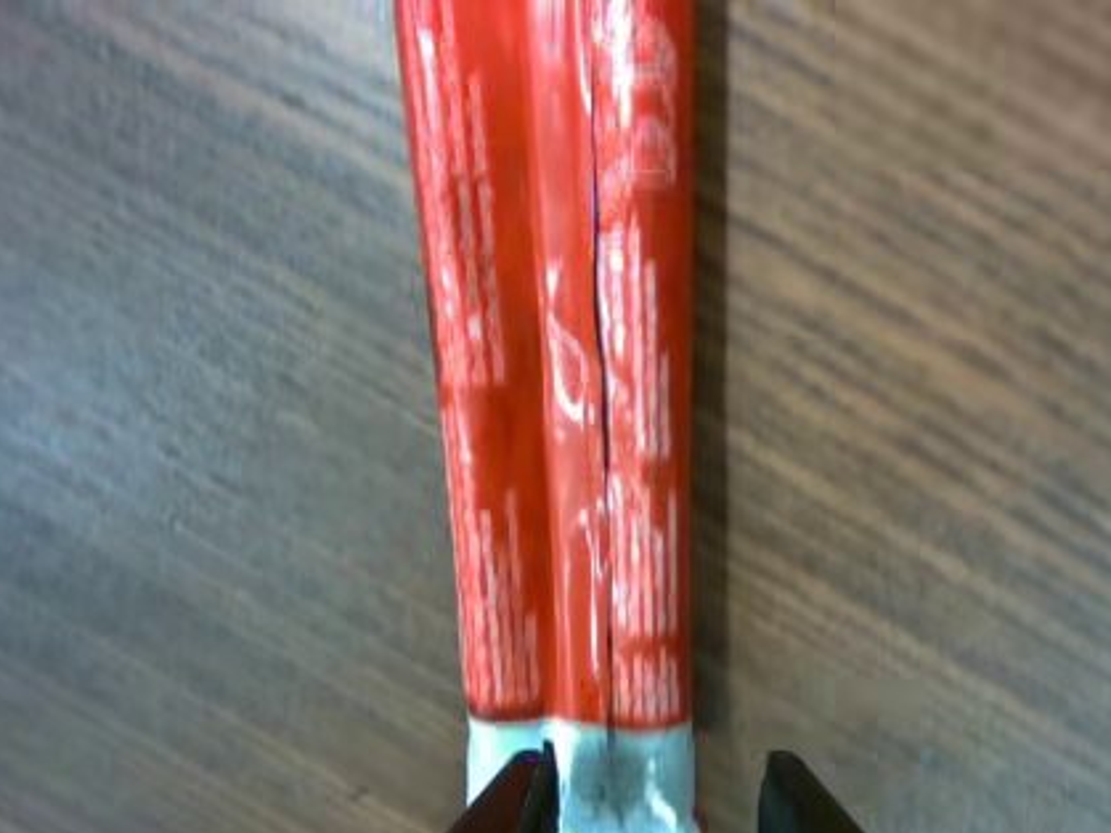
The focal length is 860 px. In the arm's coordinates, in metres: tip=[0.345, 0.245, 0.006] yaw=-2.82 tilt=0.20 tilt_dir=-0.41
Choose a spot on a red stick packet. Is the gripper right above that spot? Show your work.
Red stick packet: at (563, 399)
Going straight down, the gripper lands at: (667, 745)
Offset right in the image ≈ -0.012 m
Offset up in the image ≈ 0.041 m
Image right, in the arm's axes = (cos(yaw), sin(yaw)) = (cos(-2.82), sin(-2.82)) = (-0.949, -0.316)
Image up, in the arm's axes = (-sin(yaw), cos(yaw)) = (0.316, -0.949)
Move = offset right × image right + offset up × image up = -0.012 × (-0.949, -0.316) + 0.041 × (0.316, -0.949) = (0.024, -0.035) m
New position = tip + move = (0.345, 0.245) + (0.024, -0.035) = (0.369, 0.210) m
Length of the move = √(0.024² + (-0.035)²) = 0.042 m
Lined up (within 0.02 m)? 0.042 ≥ 0.02, so no
